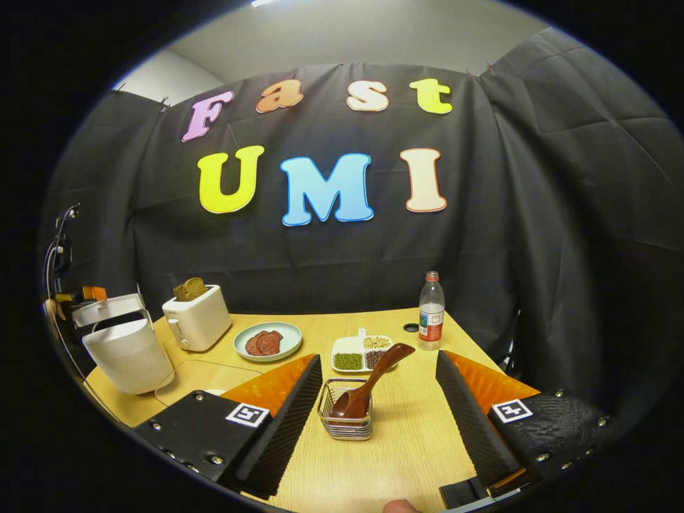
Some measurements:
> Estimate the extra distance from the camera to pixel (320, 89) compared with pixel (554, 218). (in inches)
Roughly 12.5 inches.
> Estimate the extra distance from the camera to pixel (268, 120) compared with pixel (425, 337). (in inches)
Roughly 13.0 inches.
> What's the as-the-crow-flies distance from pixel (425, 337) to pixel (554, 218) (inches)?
Somewhere around 22.7 inches.
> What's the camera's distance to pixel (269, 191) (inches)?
I'd say 34.2 inches.
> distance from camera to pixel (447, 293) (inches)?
Close to 33.1 inches.
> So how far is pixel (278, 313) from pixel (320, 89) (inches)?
Approximately 46.0 inches.
